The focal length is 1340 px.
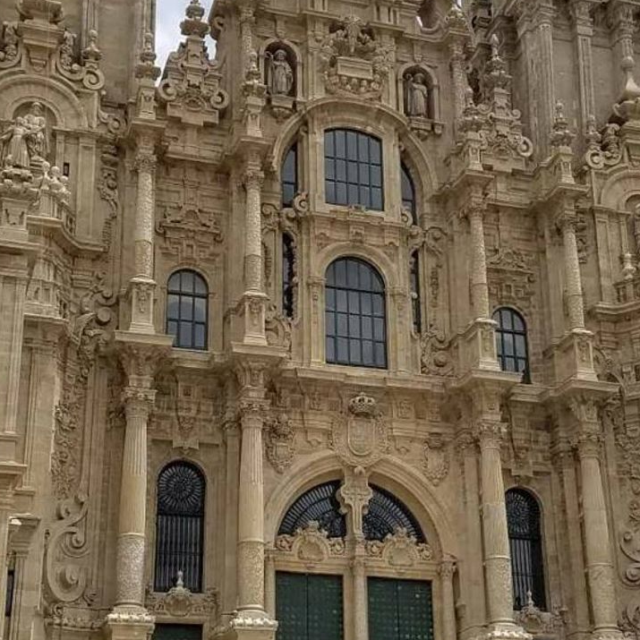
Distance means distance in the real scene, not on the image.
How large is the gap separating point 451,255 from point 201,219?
6623 mm

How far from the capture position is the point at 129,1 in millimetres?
35259

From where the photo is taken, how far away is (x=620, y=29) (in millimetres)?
39328

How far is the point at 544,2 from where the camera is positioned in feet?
127

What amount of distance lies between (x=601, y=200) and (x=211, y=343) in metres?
11.5

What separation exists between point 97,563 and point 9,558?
2686 mm

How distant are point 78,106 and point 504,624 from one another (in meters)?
15.8

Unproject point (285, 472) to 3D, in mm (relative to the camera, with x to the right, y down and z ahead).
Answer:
(-806, 3519, 31011)

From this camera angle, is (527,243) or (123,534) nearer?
(123,534)

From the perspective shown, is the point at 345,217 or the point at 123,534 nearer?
the point at 123,534

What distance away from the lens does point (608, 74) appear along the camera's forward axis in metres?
39.3

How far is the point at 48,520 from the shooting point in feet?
92.3

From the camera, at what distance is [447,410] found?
32857 millimetres

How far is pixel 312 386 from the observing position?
3176cm

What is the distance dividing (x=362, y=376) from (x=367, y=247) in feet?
11.7

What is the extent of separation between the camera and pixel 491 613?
1185 inches

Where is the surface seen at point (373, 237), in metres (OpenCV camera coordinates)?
(1.36, -2.08, 33.84)

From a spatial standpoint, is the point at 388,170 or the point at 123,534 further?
the point at 388,170

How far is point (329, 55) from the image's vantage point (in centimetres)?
3519

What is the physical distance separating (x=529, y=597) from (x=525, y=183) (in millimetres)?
11273

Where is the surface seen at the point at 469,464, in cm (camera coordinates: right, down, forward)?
(359, 346, 3212)
